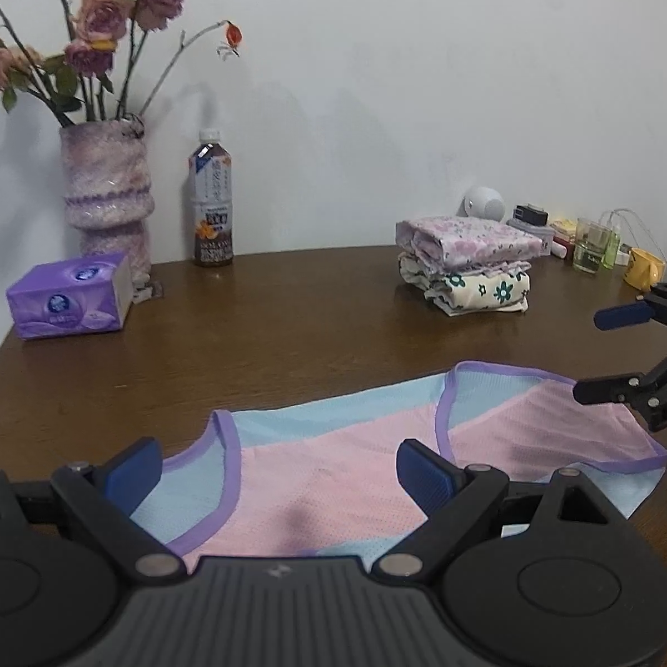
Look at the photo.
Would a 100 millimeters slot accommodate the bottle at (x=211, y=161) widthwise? Yes
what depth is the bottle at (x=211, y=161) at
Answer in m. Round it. Approx. 0.54 meters
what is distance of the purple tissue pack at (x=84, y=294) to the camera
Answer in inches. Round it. Approx. 16 inches
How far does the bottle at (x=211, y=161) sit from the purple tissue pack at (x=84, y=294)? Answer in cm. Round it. Approx. 27 centimeters
